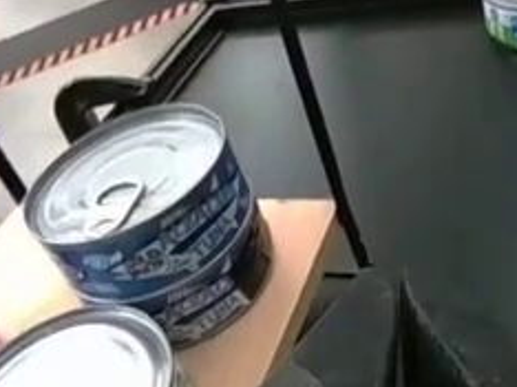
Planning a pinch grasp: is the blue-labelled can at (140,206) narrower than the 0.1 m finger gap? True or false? true
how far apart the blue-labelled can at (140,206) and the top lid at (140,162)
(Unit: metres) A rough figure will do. They're about 0.03 m apart.
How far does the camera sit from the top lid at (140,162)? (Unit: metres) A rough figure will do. The top lid at (140,162) sits about 0.29 m away.
